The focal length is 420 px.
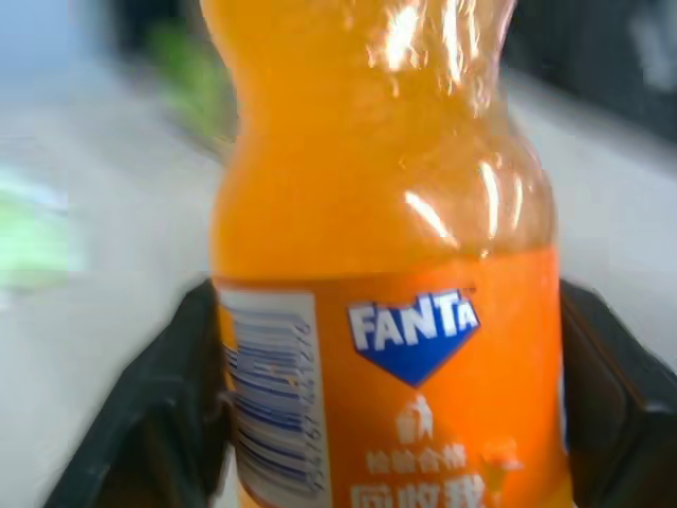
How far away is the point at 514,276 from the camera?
6.0cm

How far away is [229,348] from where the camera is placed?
6.7 cm

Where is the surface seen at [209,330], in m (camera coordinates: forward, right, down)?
(0.070, -0.022, 0.012)

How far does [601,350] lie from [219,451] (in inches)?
2.58

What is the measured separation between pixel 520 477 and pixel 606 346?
25 mm

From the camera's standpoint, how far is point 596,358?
0.065 m

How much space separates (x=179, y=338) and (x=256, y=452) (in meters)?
0.022

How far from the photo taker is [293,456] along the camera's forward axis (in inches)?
2.38

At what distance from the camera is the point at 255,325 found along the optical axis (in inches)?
2.42

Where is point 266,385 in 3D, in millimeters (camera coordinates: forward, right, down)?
(62, -11, 19)

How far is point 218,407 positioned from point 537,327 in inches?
2.10

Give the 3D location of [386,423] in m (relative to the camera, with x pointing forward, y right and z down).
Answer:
(0.056, 0.006, 0.023)

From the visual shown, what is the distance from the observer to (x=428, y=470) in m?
0.056

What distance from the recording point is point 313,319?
0.057 metres

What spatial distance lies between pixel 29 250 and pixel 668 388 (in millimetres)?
307

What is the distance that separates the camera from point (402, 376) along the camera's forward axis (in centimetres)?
5.6

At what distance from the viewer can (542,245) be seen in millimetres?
65

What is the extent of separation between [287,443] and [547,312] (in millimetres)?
44
